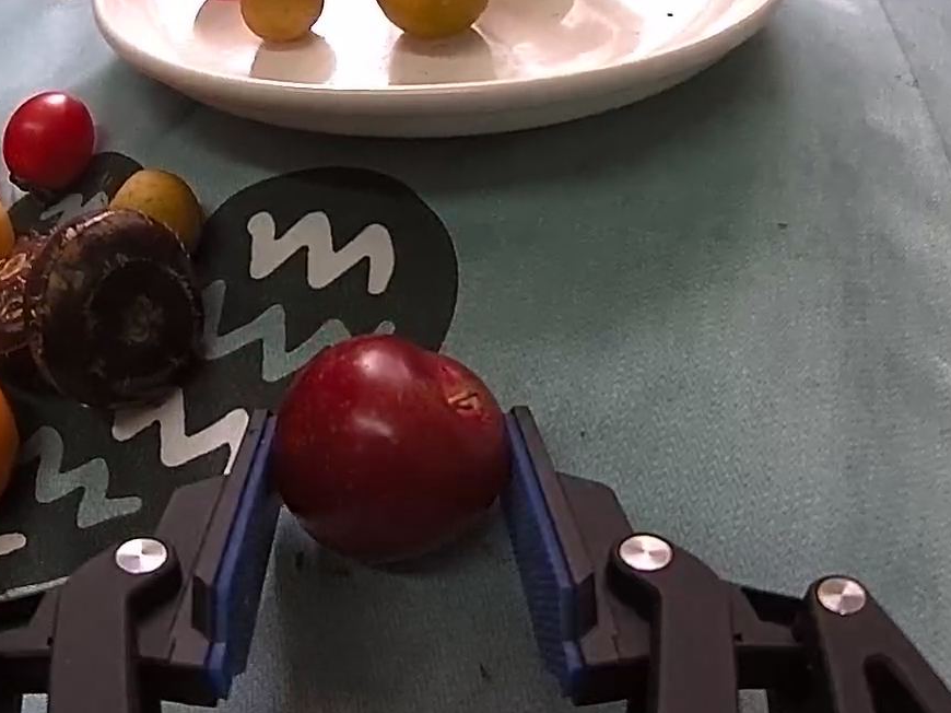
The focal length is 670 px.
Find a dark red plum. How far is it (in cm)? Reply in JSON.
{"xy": [390, 443], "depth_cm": 9.8}
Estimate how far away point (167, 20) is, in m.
0.225
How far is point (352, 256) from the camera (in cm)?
16.0
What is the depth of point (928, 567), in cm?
9.0
